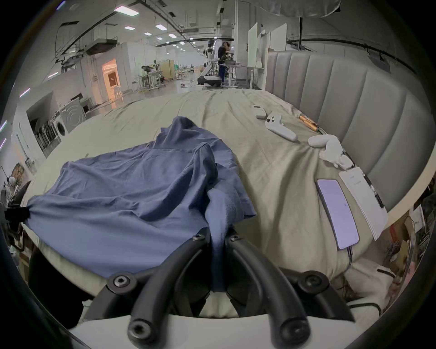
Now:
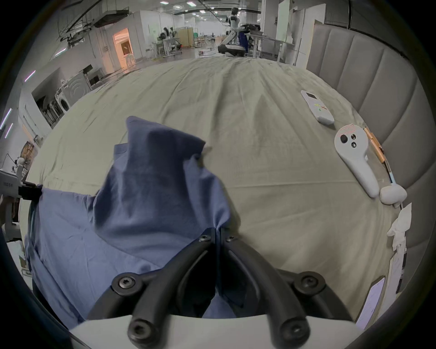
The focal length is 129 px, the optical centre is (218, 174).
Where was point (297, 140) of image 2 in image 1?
[242, 126]
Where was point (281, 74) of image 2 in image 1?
[242, 98]
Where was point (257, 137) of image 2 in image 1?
[222, 127]
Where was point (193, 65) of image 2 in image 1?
[184, 98]
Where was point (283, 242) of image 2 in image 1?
[235, 152]
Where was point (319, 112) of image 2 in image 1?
[258, 113]
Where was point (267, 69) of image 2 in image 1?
[233, 96]
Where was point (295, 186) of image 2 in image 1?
[239, 138]
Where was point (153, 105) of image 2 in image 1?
[169, 120]
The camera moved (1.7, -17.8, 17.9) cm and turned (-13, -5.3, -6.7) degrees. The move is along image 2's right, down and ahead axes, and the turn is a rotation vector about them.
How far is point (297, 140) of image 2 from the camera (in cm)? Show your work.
Same point in image 1: (242, 126)
Lens distortion: too large to triangulate
Depth ~ 16.5 cm
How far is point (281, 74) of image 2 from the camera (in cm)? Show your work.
Same point in image 1: (242, 98)
Lens distortion: too large to triangulate
Depth ~ 34.1 cm
